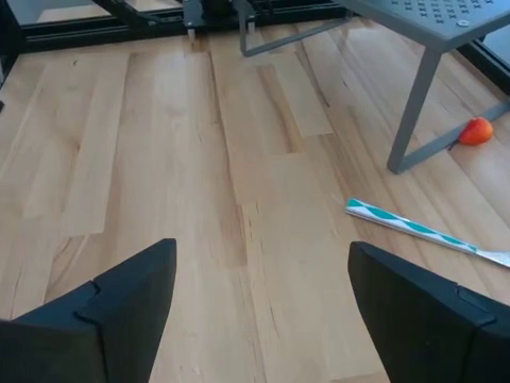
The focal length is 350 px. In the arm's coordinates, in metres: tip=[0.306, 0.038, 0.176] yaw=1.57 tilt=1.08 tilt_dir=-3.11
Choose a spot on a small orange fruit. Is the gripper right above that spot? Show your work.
Small orange fruit: pixel (476, 130)
Where the gripper would land: below the image
Offset right in the image ~ 0.255 m
Offset up in the image ~ 0.254 m
Image right, in the arm's axes = (cos(yaw), sin(yaw)) = (cos(1.57), sin(1.57)) = (0.001, 1.000)
Image up, in the arm's axes = (-sin(yaw), cos(yaw)) = (-1.000, 0.001)
Move = offset right * image right + offset up * image up = 0.255 * (0.001, 1.000) + 0.254 * (-1.000, 0.001) = (-0.254, 0.255) m
New position = tip + move = (0.306, 0.038) + (-0.254, 0.255) = (0.052, 0.293) m
Distance to move = sqrt((-0.254)**2 + 0.255**2) = 0.360 m
Lined up (within 0.02 m)? 0.360 >= 0.02, so no
